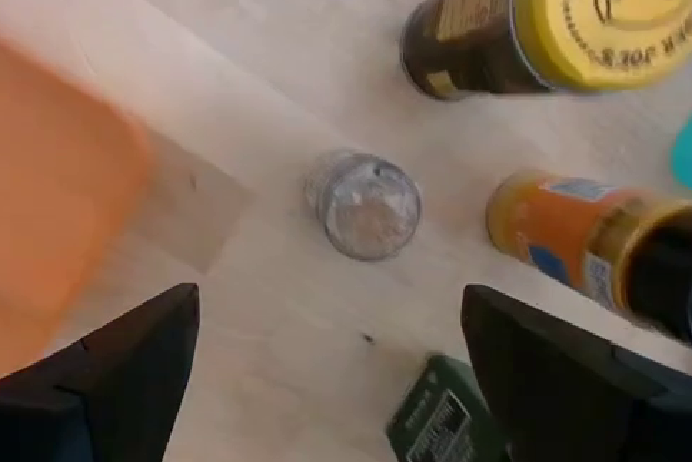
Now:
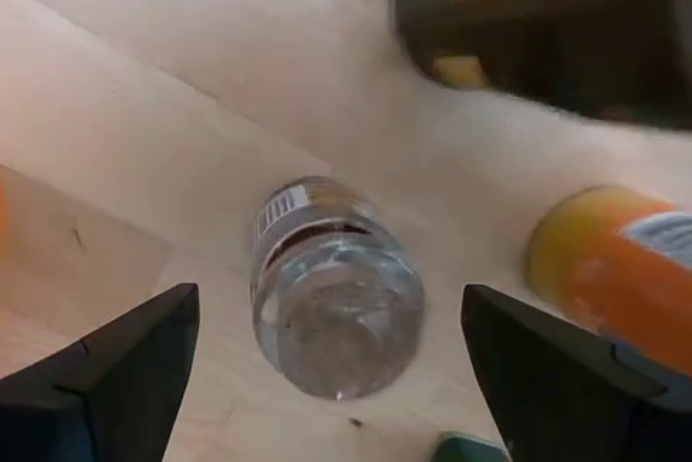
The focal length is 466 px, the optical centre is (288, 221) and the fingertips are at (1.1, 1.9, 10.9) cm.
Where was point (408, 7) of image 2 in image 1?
[410, 48]
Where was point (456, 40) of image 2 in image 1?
[437, 62]
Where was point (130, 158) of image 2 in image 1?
[232, 131]
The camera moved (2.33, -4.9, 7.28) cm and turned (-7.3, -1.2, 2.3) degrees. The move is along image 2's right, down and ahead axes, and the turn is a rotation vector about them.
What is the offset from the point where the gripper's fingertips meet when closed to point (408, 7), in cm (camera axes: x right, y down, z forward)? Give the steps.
In image 1: (410, 48)
Lens distortion: small
Corrected for the turn = (410, 48) rotated by (7.3, 1.2, -2.3) degrees = (419, -30)
Parallax in y = -30 - 7 = -37 px
Pixels from centre = -30 - 221 = -251 px
Depth = (focal length × move down - pixels from centre × move ahead) / parallax = (466 × (-4.9) - (-251) × 7.28) / (-37) = (-2283.4 - (-1827.28)) / (-37) = -456.12 / (-37) = 12.3 cm
Right of the camera = (x - centre x) × depth / focal length = (408 - 288) × 12.3 / 466 = 3.2 cm
Down from the camera = (y - centre y) × depth / focal length = (7 - 221) × 12.3 / 466 = -5.6 cm
From the fingertips = (right, down, depth) - fingertips = (3.2, -5.6, 12.3) - (1.1, 1.9, 10.9) = (2.1, -7.5, 1.4) cm
Between the fingers? no
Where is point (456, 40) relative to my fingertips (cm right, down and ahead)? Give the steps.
In image 1: (437, 62)
Lens distortion: small
Corrected for the turn = (437, 62) rotated by (7.3, 1.2, -2.3) degrees = (448, -16)
Parallax in y = -16 - 40 = -56 px
Pixels from centre = -16 - 221 = -237 px
Depth = (focal length × move down - pixels from centre × move ahead) / parallax = (466 × (-4.9) - (-237) × 7.28) / (-56) = (-2283.4 - (-1725.36)) / (-56) = -558.04 / (-56) = 10.0 cm
Right of the camera = (x - centre x) × depth / focal length = (456 - 288) × 10.0 / 466 = 3.6 cm
Down from the camera = (y - centre y) × depth / focal length = (40 - 221) × 10.0 / 466 = -3.9 cm
From the fingertips = (right, down, depth) - fingertips = (3.6, -3.9, 10.0) - (1.1, 1.9, 10.9) = (2.5, -5.8, -0.9) cm
Between the fingers? no
